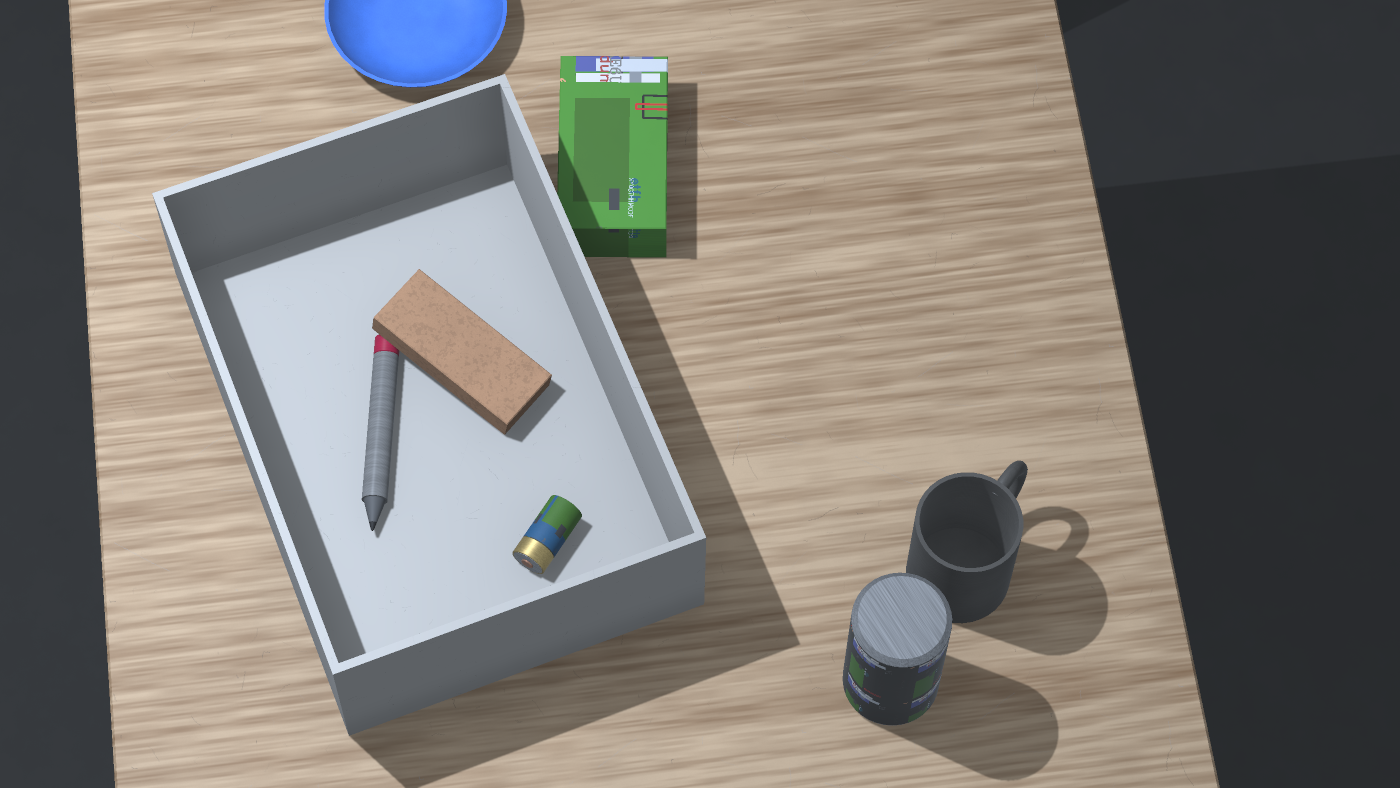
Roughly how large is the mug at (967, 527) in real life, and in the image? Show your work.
True span ≈ 10.4 cm
Edges: (952, 618), (977, 473)
Span in pixels = √((977 − 952)² + (618 − 473)²) = 147 px
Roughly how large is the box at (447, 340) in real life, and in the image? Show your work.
True span ≈ 12.4 cm
Edges: (393, 297), (529, 405)
Span in pixels = √((529 − 393)² + (405 − 297)²) = 174 px
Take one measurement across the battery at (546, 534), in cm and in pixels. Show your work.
True span ≈ 5.5 cm
Edges: (525, 566), (569, 501)
Span in pixels = √((569 − 525)² + (566 − 501)²) = 78 px
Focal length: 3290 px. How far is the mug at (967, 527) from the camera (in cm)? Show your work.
Distance = focal length × true span / span in pixels = 3290 × 10.4 / 147 = 232.8 cm
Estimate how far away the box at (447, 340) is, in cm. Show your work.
Distance = focal length × true span / span in pixels = 3290 × 12.4 / 174 = 234.5 cm
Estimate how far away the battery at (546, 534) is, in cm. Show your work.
Distance = focal length × true span / span in pixels = 3290 × 5.5 / 78 = 232.0 cm
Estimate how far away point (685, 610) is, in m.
2.27
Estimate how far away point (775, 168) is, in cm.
242.2
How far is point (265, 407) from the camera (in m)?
2.33
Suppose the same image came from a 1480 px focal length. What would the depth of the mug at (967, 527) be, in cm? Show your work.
Distance = focal length × true span / span in pixels = 1480 × 10.4 / 147 = 104.7 cm
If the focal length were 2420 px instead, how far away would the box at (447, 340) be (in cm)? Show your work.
Distance = focal length × true span / span in pixels = 2420 × 12.4 / 174 = 172.5 cm
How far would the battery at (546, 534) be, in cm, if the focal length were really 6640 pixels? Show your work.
Distance = focal length × true span / span in pixels = 6640 × 5.5 / 78 = 468.2 cm
